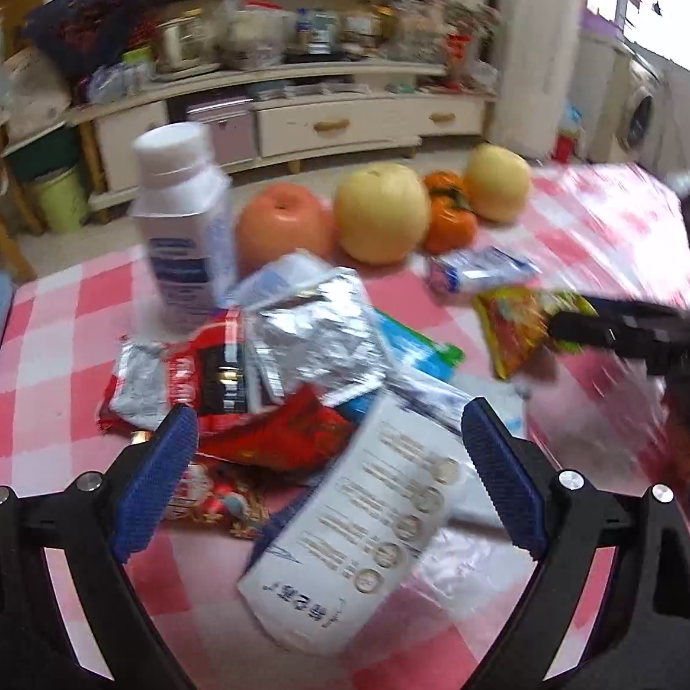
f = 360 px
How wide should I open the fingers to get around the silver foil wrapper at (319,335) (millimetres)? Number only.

63

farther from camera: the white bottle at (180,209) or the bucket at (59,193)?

bucket

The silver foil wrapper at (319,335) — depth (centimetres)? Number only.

18.0

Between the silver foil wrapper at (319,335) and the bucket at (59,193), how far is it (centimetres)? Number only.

133.3

